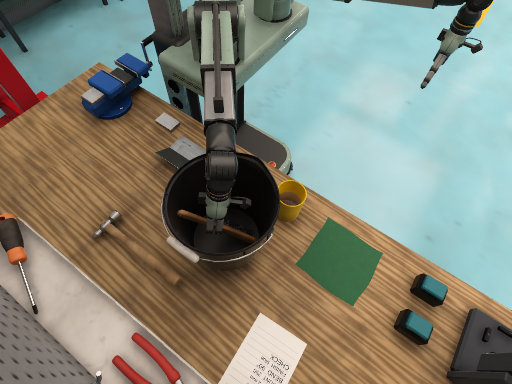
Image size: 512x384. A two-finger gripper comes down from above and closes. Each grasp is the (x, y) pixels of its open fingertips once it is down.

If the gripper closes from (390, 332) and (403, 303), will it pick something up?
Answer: No

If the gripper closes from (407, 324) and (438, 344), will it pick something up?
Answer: No

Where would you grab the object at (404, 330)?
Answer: [[408, 342], [419, 313]]

